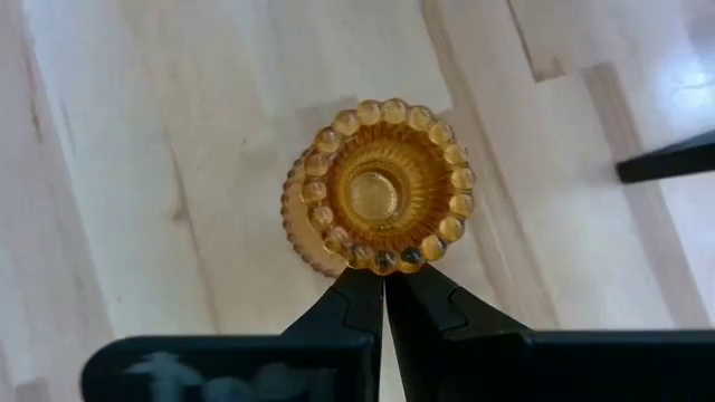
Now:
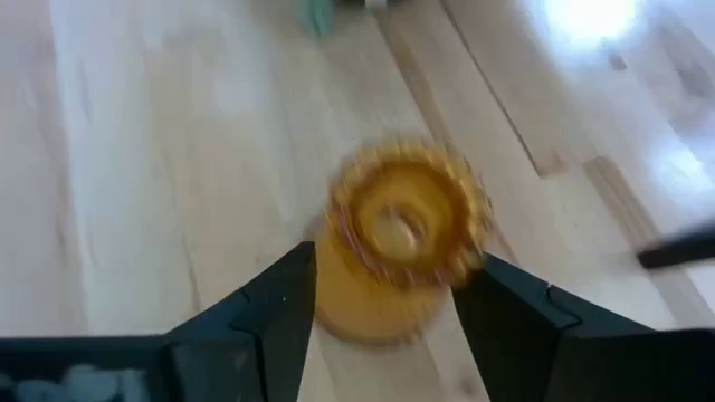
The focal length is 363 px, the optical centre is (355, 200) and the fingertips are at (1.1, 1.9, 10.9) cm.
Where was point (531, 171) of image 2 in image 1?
[527, 73]
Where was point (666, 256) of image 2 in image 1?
[644, 169]
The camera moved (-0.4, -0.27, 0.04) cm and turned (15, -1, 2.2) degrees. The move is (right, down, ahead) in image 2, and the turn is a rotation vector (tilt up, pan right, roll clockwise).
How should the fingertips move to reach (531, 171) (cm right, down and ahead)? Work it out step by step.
In image 1: (527, 73)
Lens distortion: small
With the camera's turn undone = (527, 73) rotated by (-15, 1, -2.2) degrees = (522, 166)
Parallax in x = 522 - 531 = -9 px, too small to triangulate
Depth ≈ 18.7 cm
Right of the camera = (x - centre x) · depth / focal length = (531 - 355) · 18.7 / 363 = 9.1 cm
Down from the camera = (y - centre y) · depth / focal length = (171 - 200) · 18.7 / 363 = -1.5 cm
From the fingertips = (right, down, depth) - fingertips = (9.1, -1.5, 18.7) - (1.1, 1.9, 10.9) = (8.0, -3.4, 7.8) cm
Between the fingers? no
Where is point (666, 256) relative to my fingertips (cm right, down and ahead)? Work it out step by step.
In image 1: (644, 169)
Lens distortion: small
With the camera's turn undone = (644, 169) rotated by (-15, 1, -2.2) degrees = (657, 253)
Parallax in x = 657 - 666 = -9 px, too small to triangulate
Depth ≈ 16.3 cm
Right of the camera ≈ 14.2 cm
Down from the camera ≈ 2.6 cm
From the fingertips = (right, down, depth) - fingertips = (14.2, 2.6, 16.3) - (1.1, 1.9, 10.9) = (13.1, 0.7, 5.4) cm
Between the fingers? no
